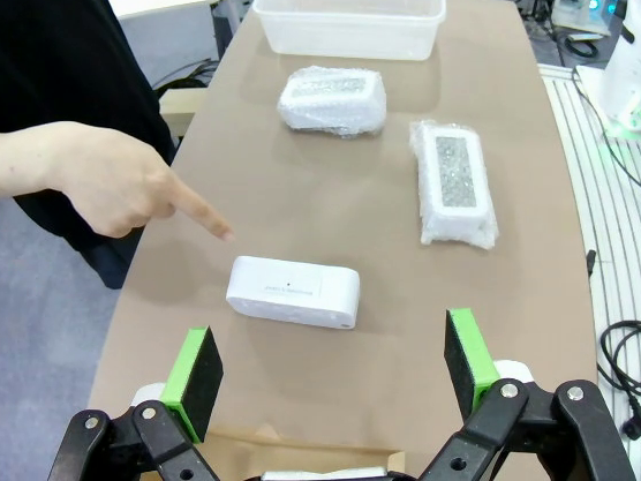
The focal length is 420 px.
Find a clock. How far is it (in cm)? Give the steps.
Position in the image: (294, 291)
Edges: (228, 284), (358, 300)
Size in the image = sqrt((358 - 228)^2 + (300 - 284)^2) = 131 px
Actual size: about 13.4 cm
Distance from the camera = focal length * actual size / size in the image = 420 * 13.4 / 131 = 43.0 cm
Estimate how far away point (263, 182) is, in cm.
57.7
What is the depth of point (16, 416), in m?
1.217
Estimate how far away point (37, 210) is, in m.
0.575
